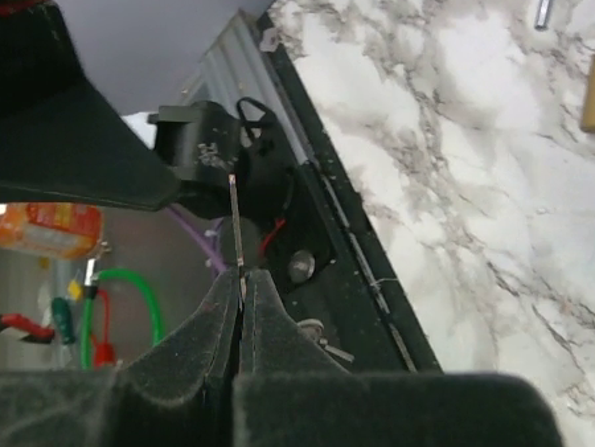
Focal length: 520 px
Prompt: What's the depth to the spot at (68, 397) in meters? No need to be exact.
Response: 0.03

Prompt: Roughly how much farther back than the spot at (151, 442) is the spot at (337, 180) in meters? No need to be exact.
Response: 0.44

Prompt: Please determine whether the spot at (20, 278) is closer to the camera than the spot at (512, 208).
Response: nope

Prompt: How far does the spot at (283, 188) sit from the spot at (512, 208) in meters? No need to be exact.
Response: 0.21

